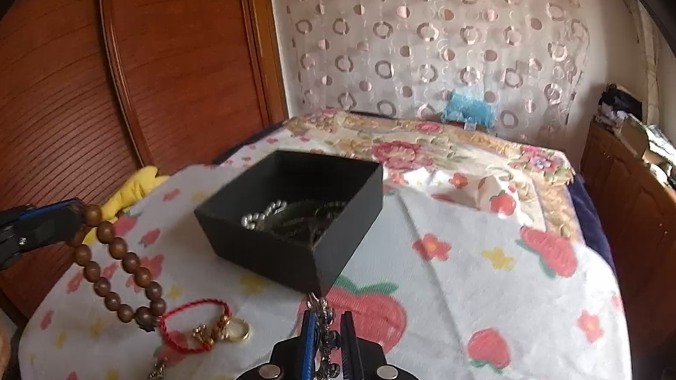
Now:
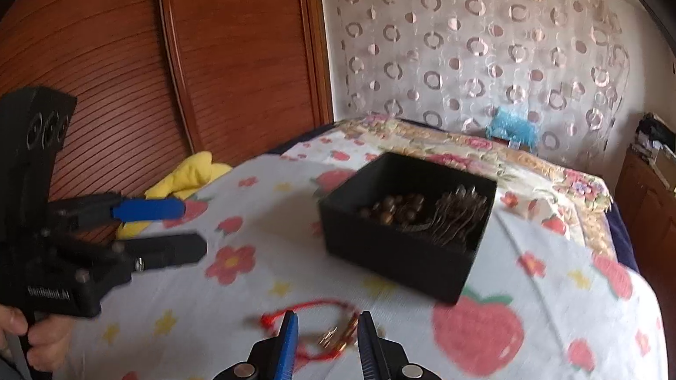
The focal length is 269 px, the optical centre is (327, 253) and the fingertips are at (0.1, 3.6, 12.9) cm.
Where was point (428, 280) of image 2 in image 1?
[288, 276]
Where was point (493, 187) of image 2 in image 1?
[372, 171]
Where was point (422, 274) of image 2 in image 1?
[282, 270]
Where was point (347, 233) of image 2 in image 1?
[222, 237]
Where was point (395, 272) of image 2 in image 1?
[263, 270]
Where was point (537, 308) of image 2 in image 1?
[430, 296]
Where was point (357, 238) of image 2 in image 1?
[227, 241]
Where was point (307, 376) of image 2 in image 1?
[184, 369]
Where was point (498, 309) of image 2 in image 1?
[377, 299]
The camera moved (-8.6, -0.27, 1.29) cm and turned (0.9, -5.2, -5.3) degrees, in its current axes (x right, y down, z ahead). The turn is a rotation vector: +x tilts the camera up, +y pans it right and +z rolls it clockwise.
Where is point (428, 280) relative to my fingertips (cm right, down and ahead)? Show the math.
Match in image 1: (288, 276)
Lens distortion: small
Without the rotation = (288, 276) rotated by (-0.9, 5.2, 5.3) degrees = (310, 277)
Disparity in x = 310 - 428 = -118 px
Pixels from centre = 310 - 327 = -17 px
Depth = (focal length * move right - pixels from centre * move ahead) / disparity = (269 * (-8.6) - (-17) * 1.29) / (-118) = (-2313.4 - (-21.93)) / (-118) = -2291.47 / (-118) = 19.4 cm
Right of the camera: about 7.6 cm
Down from the camera: about 2.1 cm
Offset = (right, down, depth) - fingertips = (7.6, 2.1, 19.4) - (0.1, 3.6, 12.9) = (7.5, -1.5, 6.5) cm
Is that point where the fingertips would close? no
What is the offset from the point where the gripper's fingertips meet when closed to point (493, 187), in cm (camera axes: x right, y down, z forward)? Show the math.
Match in image 1: (372, 171)
Lens distortion: too large to triangulate
Depth: about 21.4 cm
Right of the camera: about 15.8 cm
Down from the camera: about -6.3 cm
Offset = (right, down, depth) - fingertips = (15.8, -6.3, 21.4) - (0.1, 3.6, 12.9) = (15.7, -9.9, 8.5) cm
Is that point where the fingertips would close? no
